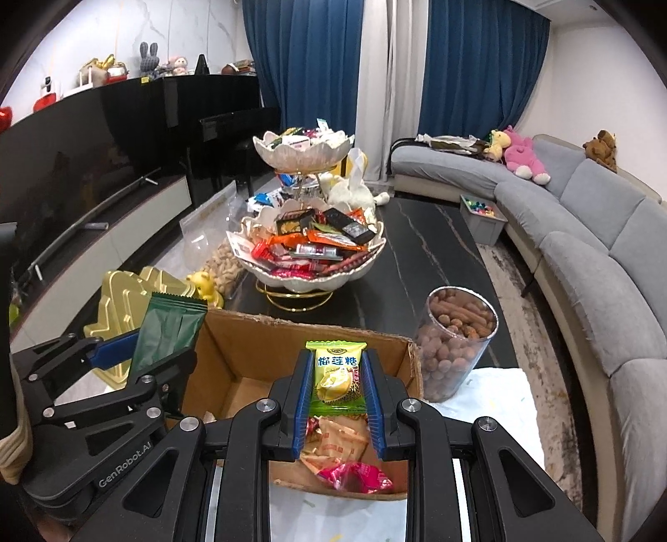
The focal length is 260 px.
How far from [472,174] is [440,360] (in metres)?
1.630

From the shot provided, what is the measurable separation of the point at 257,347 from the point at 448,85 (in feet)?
8.507

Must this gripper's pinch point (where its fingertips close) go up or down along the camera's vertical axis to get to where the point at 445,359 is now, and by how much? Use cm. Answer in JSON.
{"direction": "down", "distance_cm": 5.2}

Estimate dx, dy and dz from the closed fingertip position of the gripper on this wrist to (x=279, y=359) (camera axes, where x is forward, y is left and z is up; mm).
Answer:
(161, 70, -49)

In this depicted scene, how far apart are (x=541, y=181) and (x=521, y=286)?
1.042m

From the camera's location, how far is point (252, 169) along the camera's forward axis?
179.3 centimetres

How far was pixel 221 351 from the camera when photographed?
11.97 inches

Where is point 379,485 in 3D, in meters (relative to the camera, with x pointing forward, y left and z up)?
(0.192, -0.041, -0.192)

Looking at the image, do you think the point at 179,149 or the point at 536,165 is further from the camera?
the point at 536,165

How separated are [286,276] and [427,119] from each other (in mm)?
2360

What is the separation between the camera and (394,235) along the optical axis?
688 mm

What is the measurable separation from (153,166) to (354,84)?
1.785 m

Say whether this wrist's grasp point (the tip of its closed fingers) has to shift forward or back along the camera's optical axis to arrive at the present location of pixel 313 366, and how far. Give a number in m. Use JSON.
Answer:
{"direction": "back", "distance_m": 0.021}

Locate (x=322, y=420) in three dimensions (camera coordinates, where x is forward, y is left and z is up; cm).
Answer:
(28.9, 1.8, -16.6)

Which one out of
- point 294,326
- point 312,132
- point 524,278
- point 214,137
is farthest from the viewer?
point 214,137

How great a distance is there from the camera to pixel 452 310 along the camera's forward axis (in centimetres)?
31.5

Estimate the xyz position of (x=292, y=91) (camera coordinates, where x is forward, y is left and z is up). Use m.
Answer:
(1.870, 0.421, 1.827)

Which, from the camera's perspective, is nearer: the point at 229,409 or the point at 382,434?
the point at 382,434

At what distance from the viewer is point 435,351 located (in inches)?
11.31

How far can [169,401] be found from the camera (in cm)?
12.4

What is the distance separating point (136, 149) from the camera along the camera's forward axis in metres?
1.077

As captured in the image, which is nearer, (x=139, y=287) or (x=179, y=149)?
(x=139, y=287)

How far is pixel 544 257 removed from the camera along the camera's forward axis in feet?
2.851

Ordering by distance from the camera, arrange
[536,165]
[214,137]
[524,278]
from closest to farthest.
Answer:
[524,278]
[214,137]
[536,165]

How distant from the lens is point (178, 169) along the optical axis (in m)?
1.343

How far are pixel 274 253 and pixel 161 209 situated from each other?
4.088 feet

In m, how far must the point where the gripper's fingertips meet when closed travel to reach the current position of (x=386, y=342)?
0.121
